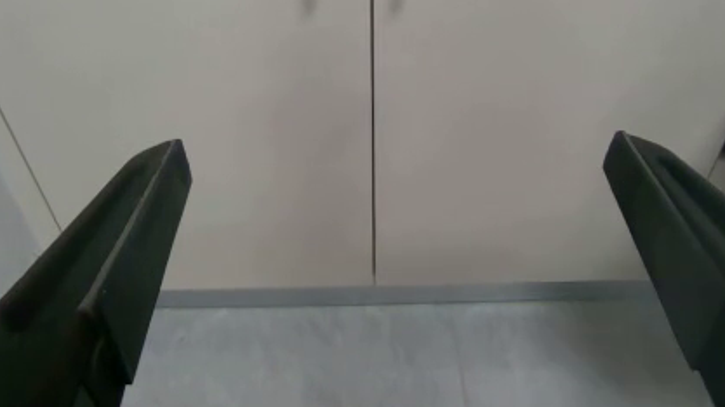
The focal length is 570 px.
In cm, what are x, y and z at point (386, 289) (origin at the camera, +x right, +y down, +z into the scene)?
(3.5, 12.6, 82.9)

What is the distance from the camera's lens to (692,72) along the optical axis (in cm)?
53.8

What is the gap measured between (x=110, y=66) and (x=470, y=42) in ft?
1.120

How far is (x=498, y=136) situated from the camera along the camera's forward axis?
590mm

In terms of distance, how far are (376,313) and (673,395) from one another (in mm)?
416

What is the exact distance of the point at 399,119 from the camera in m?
0.574

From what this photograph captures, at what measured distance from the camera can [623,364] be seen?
2.566ft

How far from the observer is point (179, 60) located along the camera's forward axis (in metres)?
0.521

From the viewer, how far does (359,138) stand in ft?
1.933

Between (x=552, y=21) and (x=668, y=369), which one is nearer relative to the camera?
(x=552, y=21)

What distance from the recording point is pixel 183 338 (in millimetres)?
817

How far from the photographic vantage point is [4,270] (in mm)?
613

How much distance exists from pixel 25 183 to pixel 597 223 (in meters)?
0.665

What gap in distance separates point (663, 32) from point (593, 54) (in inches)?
2.50

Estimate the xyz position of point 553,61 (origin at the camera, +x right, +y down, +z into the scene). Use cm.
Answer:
(18.2, -13.5, 53.1)

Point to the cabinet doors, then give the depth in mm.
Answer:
(378, 72), 538 mm

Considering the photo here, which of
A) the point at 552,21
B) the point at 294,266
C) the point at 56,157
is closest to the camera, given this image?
the point at 552,21

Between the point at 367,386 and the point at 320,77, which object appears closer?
the point at 320,77
